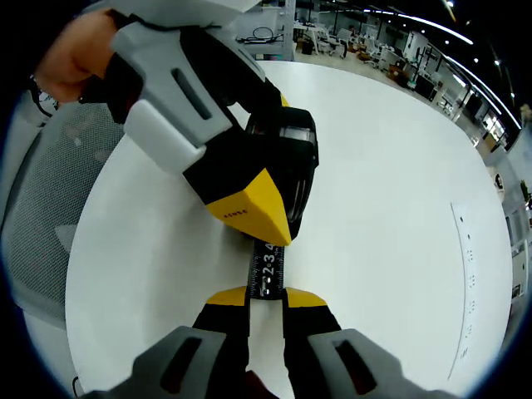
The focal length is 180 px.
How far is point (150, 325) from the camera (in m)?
0.101
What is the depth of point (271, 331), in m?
0.109
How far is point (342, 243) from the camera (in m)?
0.142
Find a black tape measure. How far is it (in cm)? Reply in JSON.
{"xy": [264, 284], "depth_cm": 10.9}
